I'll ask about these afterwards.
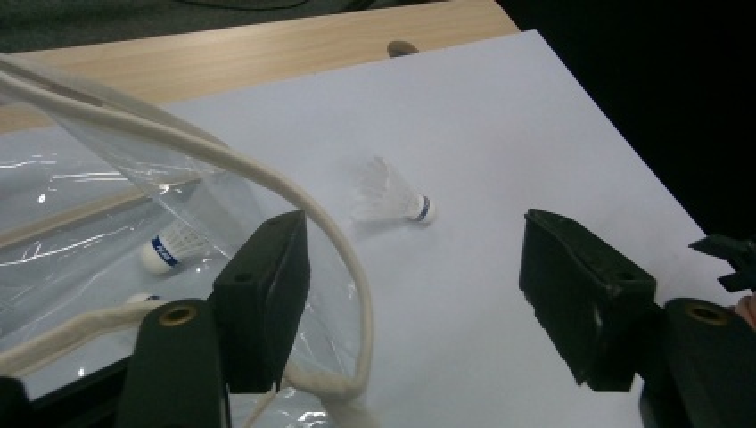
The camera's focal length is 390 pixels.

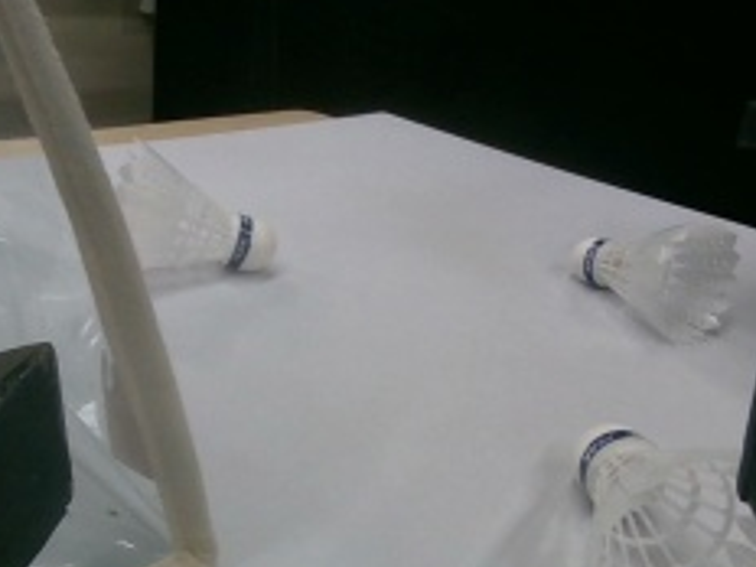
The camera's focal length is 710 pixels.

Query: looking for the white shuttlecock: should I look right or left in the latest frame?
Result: right
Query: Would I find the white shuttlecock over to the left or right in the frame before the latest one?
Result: left
